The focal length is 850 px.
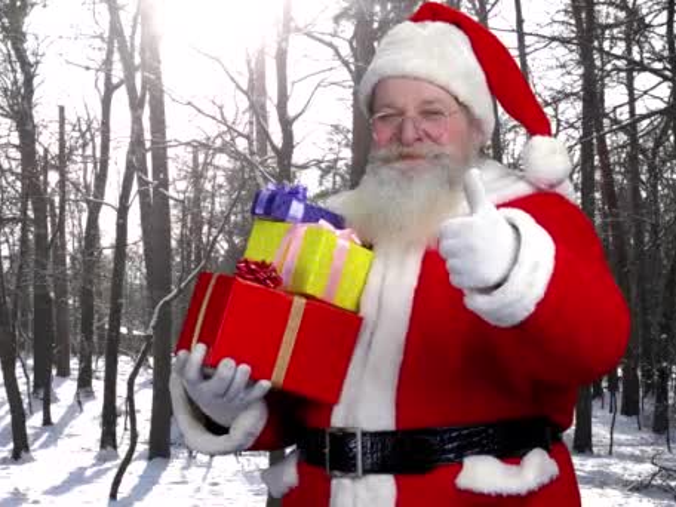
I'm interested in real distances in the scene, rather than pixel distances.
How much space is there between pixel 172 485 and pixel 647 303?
12.4 m

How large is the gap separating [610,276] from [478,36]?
0.83 metres

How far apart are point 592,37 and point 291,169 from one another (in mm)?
3394

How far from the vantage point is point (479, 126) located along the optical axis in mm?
2314

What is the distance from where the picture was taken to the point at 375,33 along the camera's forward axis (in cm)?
600

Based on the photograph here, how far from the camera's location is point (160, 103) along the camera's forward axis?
1053 centimetres

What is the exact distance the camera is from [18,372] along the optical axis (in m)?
23.6

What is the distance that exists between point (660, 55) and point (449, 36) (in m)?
2.40

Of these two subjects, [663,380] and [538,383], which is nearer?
[538,383]

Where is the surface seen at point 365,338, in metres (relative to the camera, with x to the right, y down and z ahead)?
(0.07, 0.21, 2.06)

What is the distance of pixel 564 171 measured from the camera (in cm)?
211

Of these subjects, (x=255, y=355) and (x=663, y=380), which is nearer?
(x=255, y=355)

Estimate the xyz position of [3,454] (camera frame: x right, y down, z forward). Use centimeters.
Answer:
(-504, 303, 1266)

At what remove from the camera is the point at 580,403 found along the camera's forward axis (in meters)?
12.0

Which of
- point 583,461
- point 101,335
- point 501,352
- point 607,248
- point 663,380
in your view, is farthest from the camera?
point 101,335

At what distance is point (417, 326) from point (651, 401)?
68.5ft

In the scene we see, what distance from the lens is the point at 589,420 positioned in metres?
12.6

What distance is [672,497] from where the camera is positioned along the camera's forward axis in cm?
899

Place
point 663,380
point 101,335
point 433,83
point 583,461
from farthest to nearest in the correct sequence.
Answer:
point 101,335 → point 663,380 → point 583,461 → point 433,83

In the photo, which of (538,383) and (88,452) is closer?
(538,383)

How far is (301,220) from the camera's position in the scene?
2.19 meters

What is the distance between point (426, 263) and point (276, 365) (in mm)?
453

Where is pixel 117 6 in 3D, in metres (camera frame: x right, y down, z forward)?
(-2.78, -3.12, 10.66)
